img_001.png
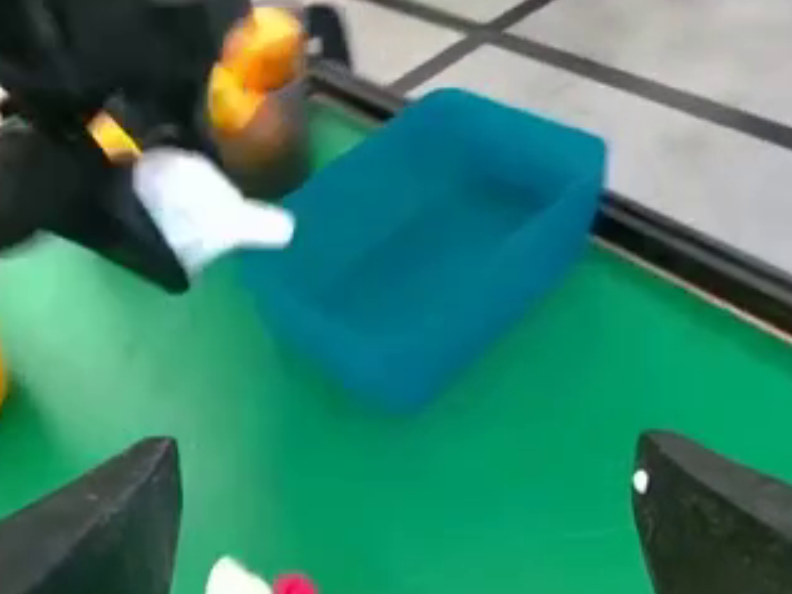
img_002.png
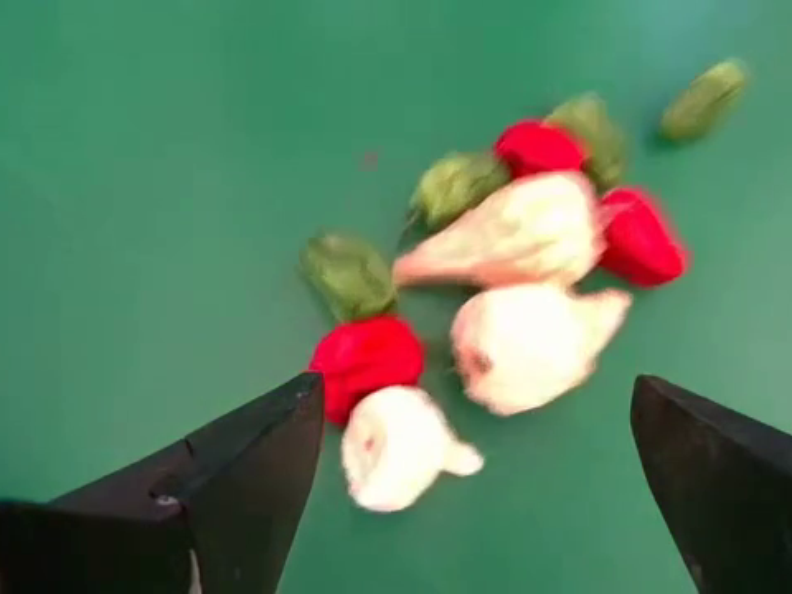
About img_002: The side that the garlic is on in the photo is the right.
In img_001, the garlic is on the left.
